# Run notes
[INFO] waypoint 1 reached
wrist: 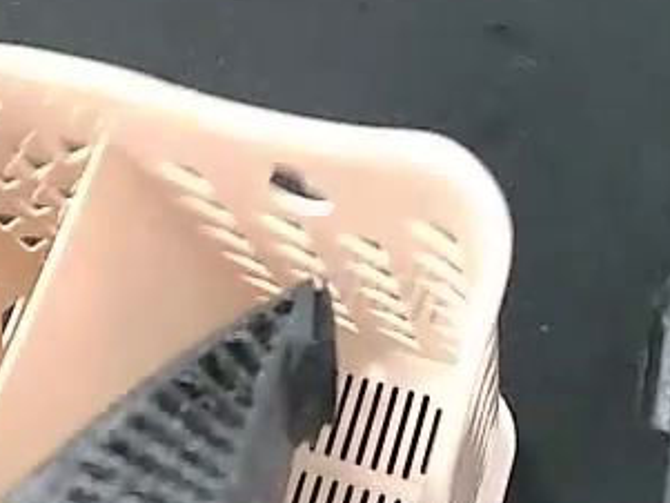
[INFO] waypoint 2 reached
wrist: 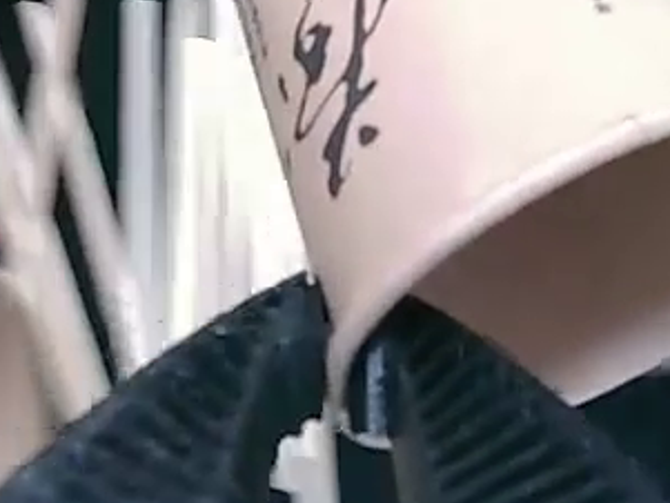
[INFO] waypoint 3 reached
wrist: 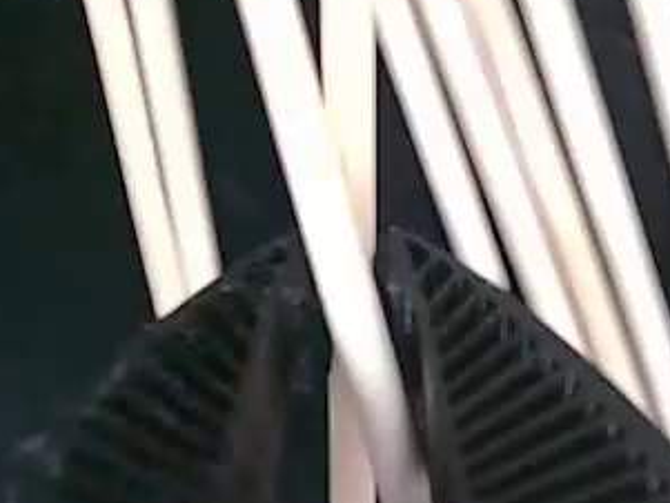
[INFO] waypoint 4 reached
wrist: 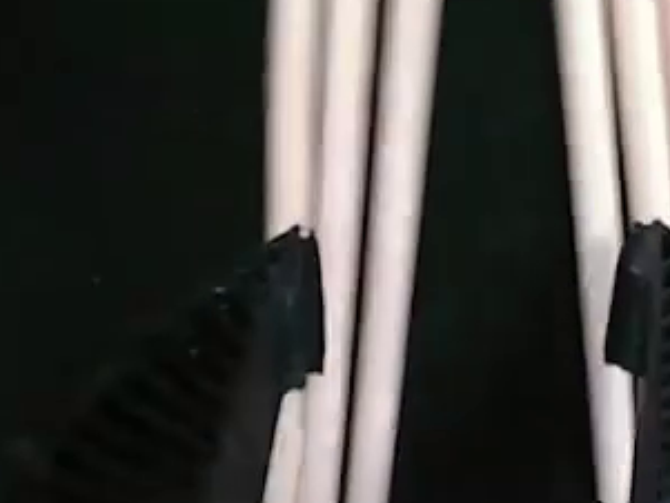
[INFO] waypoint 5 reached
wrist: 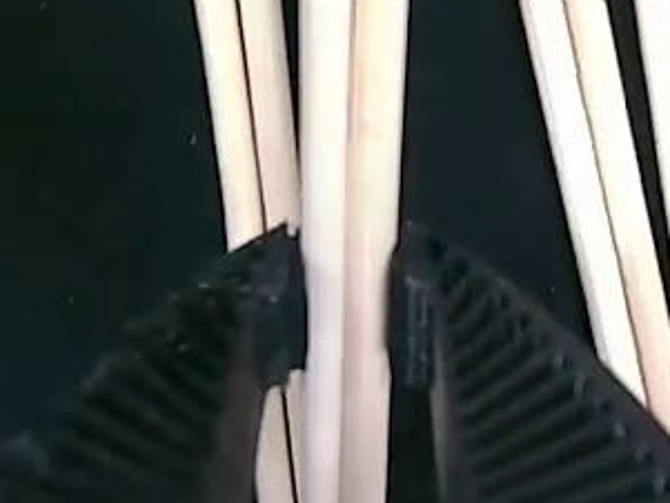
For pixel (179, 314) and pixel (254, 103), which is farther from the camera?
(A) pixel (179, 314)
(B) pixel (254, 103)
B
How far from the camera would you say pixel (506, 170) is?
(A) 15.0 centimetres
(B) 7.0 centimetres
A
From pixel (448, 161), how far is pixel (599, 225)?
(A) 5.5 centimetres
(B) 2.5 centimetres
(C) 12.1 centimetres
B
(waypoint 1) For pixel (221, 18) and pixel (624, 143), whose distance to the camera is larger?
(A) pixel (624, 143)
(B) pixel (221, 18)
B
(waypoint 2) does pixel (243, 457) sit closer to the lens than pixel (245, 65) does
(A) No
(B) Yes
B
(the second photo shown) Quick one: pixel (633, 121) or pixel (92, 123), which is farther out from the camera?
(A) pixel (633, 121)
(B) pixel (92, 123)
B
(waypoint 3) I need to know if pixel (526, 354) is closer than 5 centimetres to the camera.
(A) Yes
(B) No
B
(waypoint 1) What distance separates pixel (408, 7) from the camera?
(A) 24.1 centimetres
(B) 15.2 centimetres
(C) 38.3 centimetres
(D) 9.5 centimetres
C
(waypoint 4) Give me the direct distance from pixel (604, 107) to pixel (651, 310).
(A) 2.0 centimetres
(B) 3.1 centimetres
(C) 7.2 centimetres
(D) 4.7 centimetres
B
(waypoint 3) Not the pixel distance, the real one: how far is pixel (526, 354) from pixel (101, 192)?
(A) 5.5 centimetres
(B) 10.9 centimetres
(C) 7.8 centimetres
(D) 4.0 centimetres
C
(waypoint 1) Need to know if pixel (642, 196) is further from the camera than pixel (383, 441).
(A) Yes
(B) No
A
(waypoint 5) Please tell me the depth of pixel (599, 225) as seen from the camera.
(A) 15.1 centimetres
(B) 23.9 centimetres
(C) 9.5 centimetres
A
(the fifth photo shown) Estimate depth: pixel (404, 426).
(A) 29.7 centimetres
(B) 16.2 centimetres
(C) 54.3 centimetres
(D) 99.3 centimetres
B
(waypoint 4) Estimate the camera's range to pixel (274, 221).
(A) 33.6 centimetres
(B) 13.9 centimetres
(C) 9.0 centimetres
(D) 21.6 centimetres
B
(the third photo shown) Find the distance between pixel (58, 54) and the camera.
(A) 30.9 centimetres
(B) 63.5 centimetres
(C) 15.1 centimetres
C
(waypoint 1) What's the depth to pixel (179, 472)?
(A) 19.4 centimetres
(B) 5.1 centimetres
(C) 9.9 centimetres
C
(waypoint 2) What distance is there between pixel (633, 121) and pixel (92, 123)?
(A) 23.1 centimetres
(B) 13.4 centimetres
A
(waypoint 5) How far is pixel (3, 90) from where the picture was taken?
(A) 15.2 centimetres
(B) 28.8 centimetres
A
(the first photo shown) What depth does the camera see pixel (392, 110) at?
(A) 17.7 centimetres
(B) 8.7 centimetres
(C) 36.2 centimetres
C
